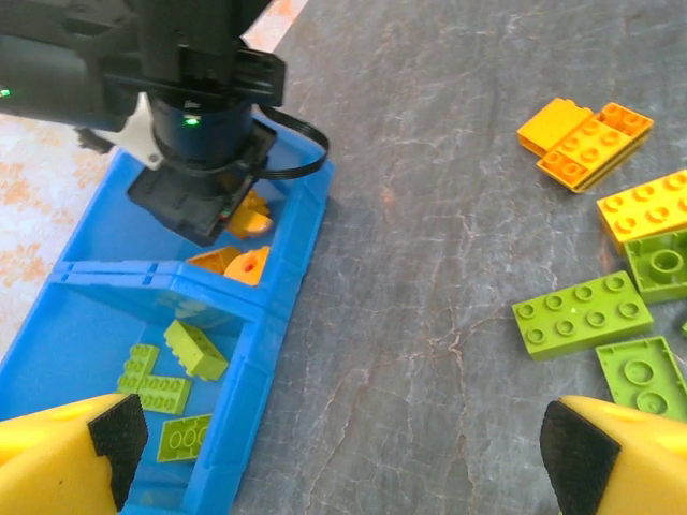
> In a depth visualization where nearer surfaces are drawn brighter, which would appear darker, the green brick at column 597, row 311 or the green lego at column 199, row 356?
the green lego
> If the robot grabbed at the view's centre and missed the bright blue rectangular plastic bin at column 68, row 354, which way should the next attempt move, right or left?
left
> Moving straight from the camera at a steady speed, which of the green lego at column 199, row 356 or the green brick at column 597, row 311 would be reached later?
the green lego
